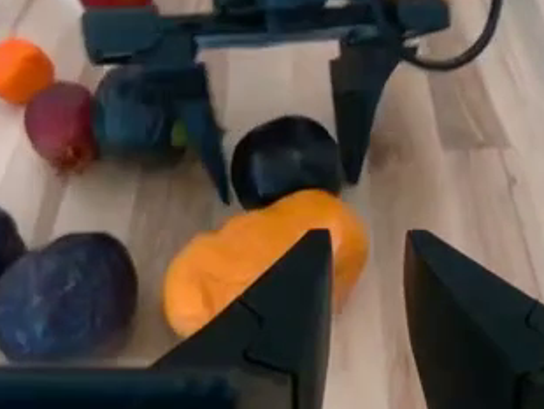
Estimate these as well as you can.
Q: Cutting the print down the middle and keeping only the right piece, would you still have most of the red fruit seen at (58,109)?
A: No
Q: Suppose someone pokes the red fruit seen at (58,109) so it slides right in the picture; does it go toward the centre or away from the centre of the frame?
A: Toward the centre
